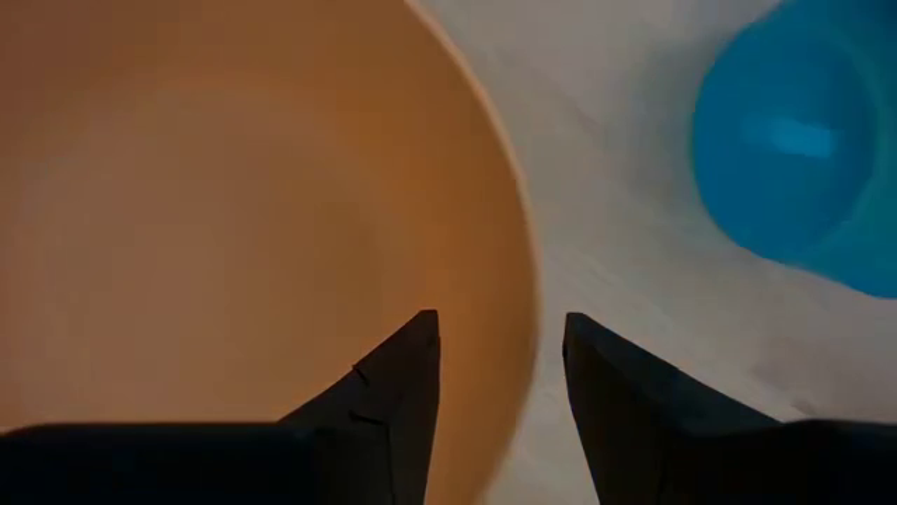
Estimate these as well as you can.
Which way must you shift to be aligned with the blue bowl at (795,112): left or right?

right

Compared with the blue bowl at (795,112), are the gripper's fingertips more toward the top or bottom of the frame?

bottom

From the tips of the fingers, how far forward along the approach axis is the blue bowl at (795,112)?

roughly 0.099 m

